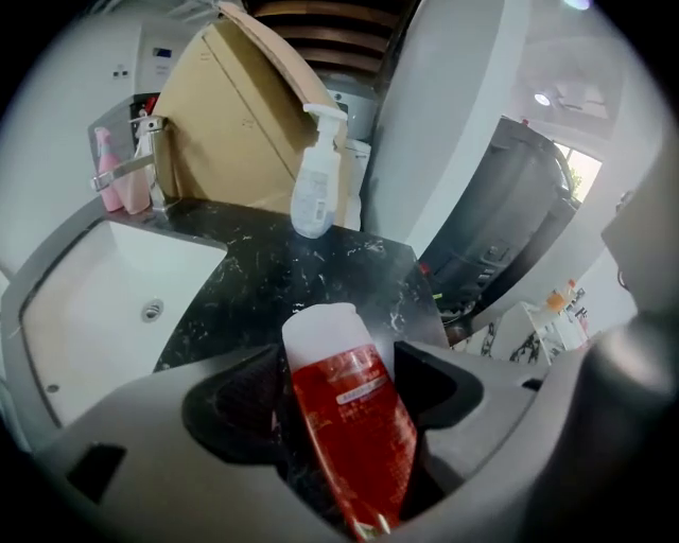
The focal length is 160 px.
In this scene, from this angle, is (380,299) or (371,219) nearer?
(380,299)

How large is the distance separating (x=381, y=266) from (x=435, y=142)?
0.532 m

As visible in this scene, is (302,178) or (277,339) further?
(302,178)

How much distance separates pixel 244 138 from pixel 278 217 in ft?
0.449

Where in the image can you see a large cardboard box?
(229, 127)

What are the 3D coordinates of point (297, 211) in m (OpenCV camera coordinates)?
(-0.056, -0.080, 0.213)

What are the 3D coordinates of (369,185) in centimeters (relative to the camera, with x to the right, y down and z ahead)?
(29.7, -76.8, 135.7)

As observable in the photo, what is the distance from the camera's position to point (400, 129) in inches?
29.89

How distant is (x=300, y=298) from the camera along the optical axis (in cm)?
16.5

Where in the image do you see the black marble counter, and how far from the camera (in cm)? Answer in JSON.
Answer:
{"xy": [277, 281], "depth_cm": 17.2}

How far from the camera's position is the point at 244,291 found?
0.154 meters

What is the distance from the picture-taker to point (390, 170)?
84.0 cm

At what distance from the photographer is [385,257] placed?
9.96 inches

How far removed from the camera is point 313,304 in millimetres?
163

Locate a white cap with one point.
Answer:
(325, 333)

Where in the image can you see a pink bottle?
[110, 198]

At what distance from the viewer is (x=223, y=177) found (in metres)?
0.225

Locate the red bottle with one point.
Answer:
(349,435)

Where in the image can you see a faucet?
(129, 168)

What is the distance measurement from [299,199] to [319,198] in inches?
1.14

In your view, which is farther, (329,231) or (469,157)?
(469,157)

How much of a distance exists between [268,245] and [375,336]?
0.579ft

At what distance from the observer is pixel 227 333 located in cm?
12.0
